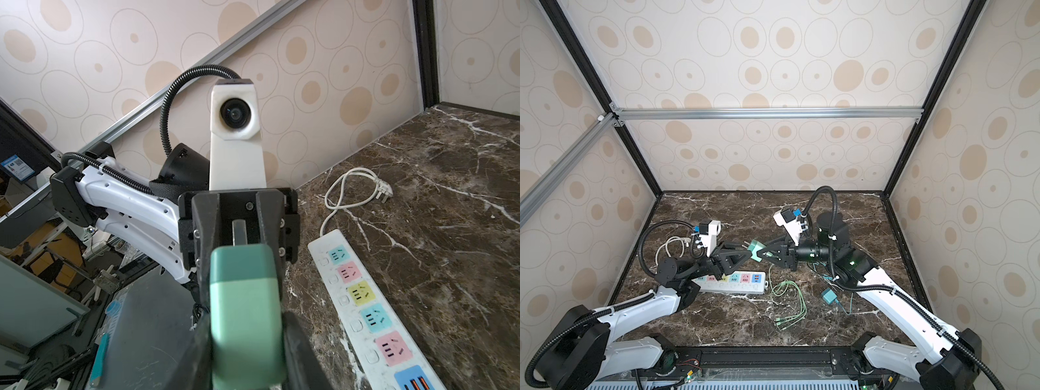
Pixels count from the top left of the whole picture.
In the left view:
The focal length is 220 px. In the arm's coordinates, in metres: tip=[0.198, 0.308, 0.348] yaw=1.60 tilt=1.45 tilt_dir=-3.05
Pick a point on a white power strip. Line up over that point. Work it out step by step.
White power strip: pixel (369, 311)
Where the gripper would land: (249, 326)
Error right in the picture ≈ 0.050 m
Error up in the picture ≈ 0.149 m
Picture right, in the arm's axes = (cos(yaw), sin(yaw)) = (cos(1.60), sin(1.60)) = (-0.029, 1.000)
Picture up, in the arm's axes = (-sin(yaw), cos(yaw)) = (-1.000, -0.029)
Move = error right × picture right + error up × picture up = 0.050 × (-0.029, 1.000) + 0.149 × (-1.000, -0.029) = (-0.150, 0.046) m
New position = tip + move = (0.198, 0.308) + (-0.150, 0.046) = (0.048, 0.354) m
Length of the move = √((-0.150)² + 0.046²) = 0.157 m
Lined up before the move (within 0.02 m)? 0.157 ≥ 0.02, so no
